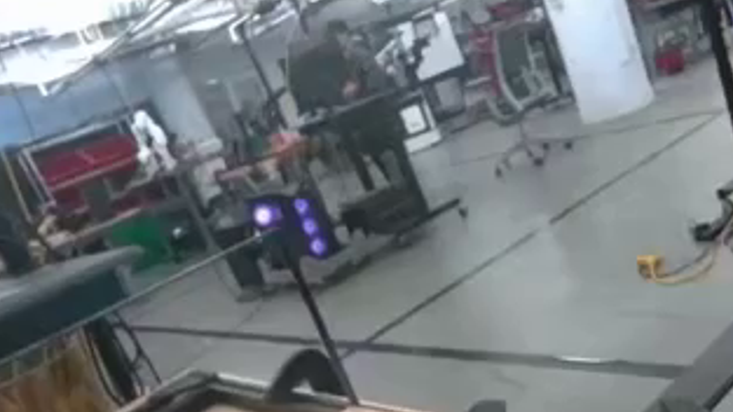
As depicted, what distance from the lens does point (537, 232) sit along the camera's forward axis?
3.99m

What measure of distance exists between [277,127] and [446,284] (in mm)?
1686

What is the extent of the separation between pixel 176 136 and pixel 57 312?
3822 mm

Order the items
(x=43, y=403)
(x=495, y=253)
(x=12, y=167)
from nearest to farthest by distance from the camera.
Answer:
(x=43, y=403) → (x=495, y=253) → (x=12, y=167)

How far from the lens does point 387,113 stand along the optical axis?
4.79 m

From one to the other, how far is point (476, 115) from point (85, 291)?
13.617ft

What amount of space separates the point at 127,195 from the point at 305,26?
1447mm

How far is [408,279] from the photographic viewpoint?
13.112 feet

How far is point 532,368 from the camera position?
249.0 cm

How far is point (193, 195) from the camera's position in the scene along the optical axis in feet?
15.68

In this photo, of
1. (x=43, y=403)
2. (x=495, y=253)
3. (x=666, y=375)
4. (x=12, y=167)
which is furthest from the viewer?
(x=12, y=167)

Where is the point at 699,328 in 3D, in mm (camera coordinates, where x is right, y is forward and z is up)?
(1047, 2244, -381)

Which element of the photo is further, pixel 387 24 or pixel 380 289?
pixel 387 24

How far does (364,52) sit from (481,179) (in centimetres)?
108.9

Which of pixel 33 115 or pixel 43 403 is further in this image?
pixel 33 115

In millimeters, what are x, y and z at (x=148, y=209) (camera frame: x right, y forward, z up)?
(-1229, 4735, -38)

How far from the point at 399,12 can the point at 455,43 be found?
0.40m

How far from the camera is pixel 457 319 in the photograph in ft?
10.55

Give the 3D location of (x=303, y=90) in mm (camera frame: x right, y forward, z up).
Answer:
(-352, 4840, 684)

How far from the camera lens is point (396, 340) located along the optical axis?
3.26 meters

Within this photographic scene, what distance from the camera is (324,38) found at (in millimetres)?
4812

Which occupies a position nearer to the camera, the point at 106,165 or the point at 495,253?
the point at 495,253

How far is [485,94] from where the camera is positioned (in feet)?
16.61
